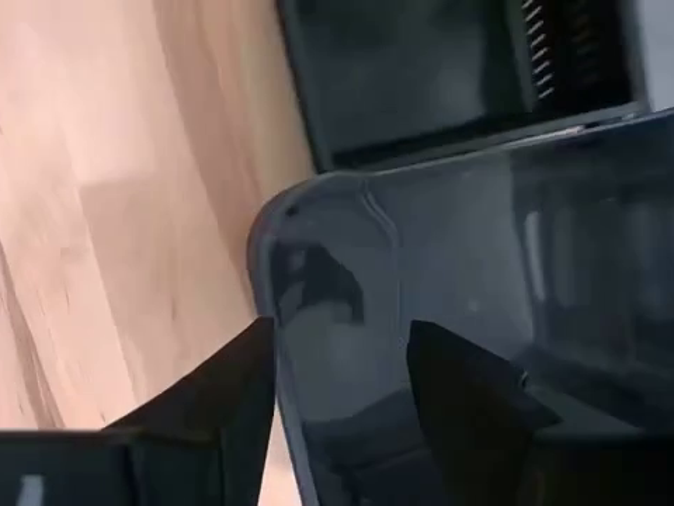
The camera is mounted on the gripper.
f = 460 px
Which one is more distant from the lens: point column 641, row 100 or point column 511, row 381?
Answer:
point column 641, row 100
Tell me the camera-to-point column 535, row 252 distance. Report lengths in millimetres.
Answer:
about 285 millimeters
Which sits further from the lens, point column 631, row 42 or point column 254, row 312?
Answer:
point column 254, row 312
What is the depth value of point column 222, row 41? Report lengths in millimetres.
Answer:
about 265 millimeters
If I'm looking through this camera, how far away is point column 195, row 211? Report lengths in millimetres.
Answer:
about 265 millimeters
